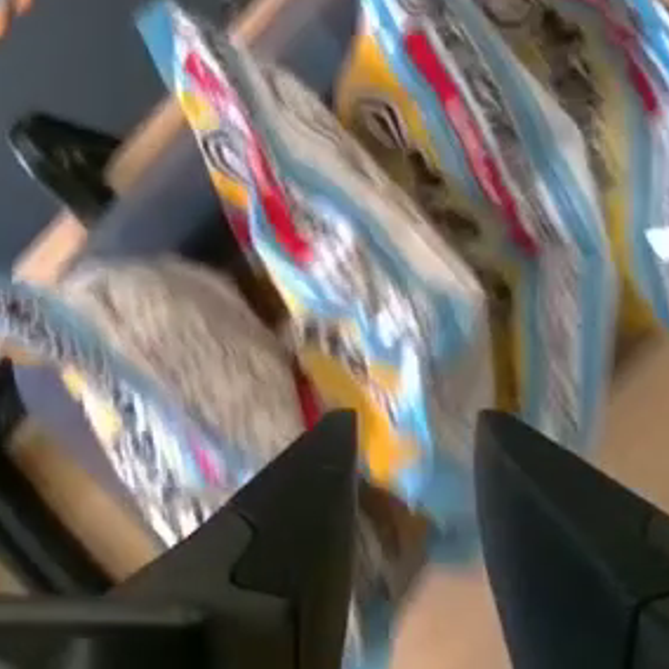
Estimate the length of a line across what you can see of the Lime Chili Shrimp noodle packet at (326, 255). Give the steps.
Physical span ≈ 3.2 cm
Endpoints: (274, 281), (418, 211)
Span in pixels = √((418 − 274)² + (281 − 211)²) = 160 px
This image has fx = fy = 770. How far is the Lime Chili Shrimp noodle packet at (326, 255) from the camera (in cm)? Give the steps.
Distance = focal length × physical span ÷ span in pixels = 770 × 3.2 ÷ 160 = 15.4 cm
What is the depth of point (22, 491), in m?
0.307
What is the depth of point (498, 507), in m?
0.094
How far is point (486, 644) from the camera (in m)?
0.283
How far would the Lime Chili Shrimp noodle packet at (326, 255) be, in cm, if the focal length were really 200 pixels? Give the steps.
Distance = focal length × physical span ÷ span in pixels = 200 × 3.2 ÷ 160 = 4.0 cm
